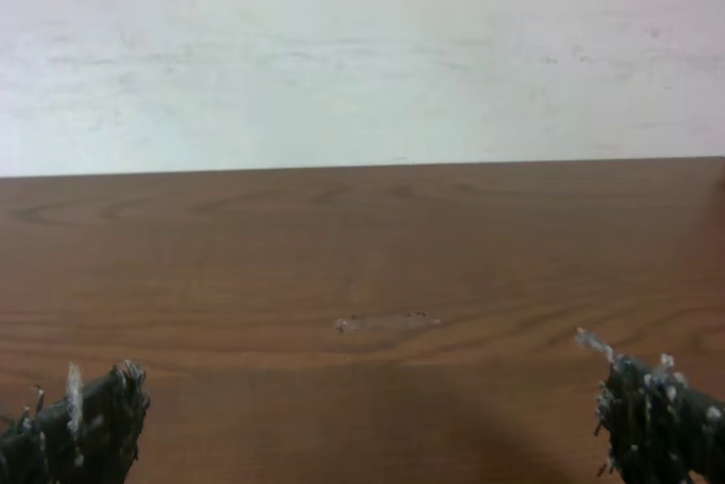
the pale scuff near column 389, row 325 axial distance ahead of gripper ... 23.0 cm.
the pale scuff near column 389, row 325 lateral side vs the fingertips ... Right.
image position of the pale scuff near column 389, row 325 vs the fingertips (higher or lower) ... Higher.
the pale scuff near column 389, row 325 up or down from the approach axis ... Down.
